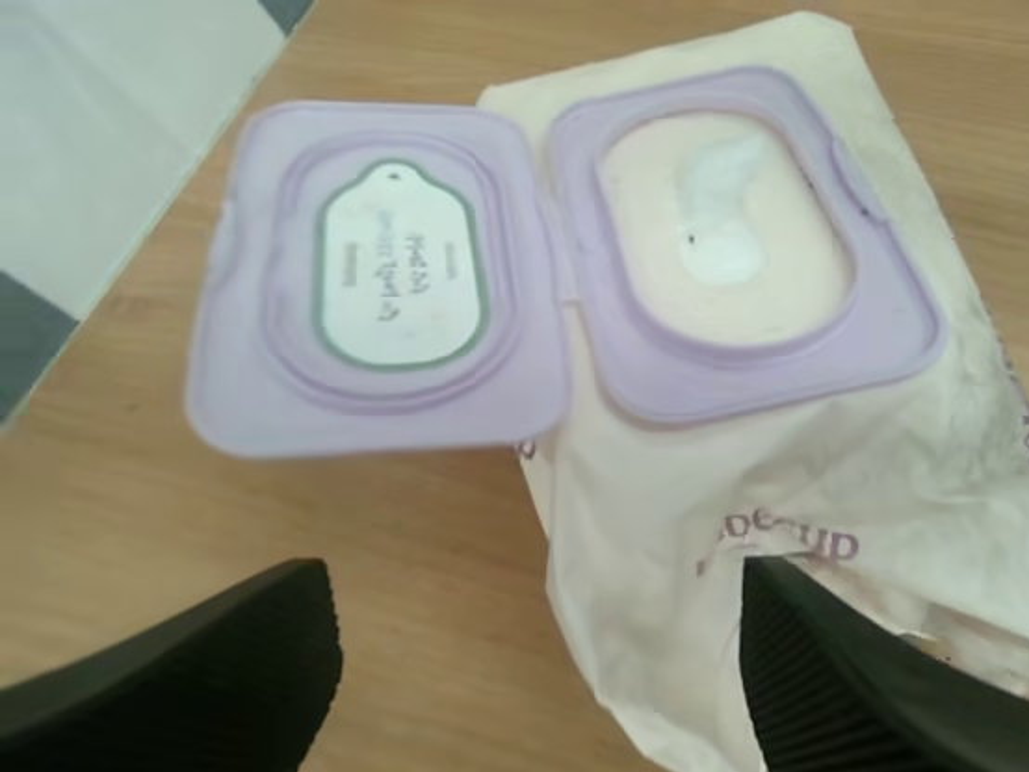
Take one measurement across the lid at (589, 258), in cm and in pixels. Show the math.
Real size ≈ 14.6 cm
Edges: (205, 288), (895, 235)
Size in the image = √((895 − 205)² + (288 − 235)²) = 692 px
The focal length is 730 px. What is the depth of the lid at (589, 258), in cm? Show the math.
Depth = focal length × real size / size in the image = 730 × 14.6 / 692 = 15.4 cm
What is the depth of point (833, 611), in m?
0.09
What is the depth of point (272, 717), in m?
0.10
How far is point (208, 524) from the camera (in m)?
0.21
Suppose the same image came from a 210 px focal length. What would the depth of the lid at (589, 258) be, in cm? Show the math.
Depth = focal length × real size / size in the image = 210 × 14.6 / 692 = 4.4 cm
